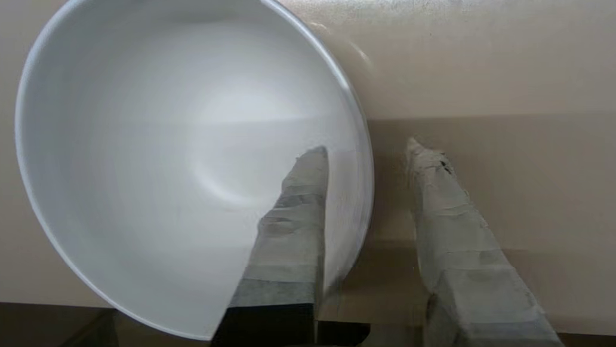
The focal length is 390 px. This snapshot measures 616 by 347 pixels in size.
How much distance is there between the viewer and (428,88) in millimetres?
156

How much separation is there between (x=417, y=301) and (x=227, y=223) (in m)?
0.098

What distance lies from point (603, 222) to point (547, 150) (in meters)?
0.040

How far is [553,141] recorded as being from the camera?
5.86 inches

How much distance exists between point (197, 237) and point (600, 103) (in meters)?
0.173

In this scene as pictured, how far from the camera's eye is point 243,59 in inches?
6.12

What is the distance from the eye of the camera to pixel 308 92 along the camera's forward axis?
0.157 meters

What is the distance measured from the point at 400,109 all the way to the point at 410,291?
8.7 cm

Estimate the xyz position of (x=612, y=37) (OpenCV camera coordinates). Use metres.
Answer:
(0.115, -0.051, 0.135)

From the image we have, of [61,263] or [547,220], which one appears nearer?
[547,220]

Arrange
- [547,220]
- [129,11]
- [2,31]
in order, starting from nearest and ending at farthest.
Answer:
[129,11], [547,220], [2,31]

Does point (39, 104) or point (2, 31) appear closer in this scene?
point (39, 104)

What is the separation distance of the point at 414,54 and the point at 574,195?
0.294 ft

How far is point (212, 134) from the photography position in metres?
0.175

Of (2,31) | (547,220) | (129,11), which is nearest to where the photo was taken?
(129,11)

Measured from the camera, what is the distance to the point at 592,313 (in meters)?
0.162

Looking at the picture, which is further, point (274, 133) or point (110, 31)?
point (274, 133)

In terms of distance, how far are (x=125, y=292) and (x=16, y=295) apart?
0.507 ft

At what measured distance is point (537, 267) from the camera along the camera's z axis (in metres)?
0.163

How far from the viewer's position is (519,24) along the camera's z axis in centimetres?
14.2

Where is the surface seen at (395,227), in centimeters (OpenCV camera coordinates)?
(4.1, 2.5, 17.5)

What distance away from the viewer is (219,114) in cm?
17.2

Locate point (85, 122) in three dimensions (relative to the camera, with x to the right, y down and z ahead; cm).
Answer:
(-8.2, -1.9, 14.8)
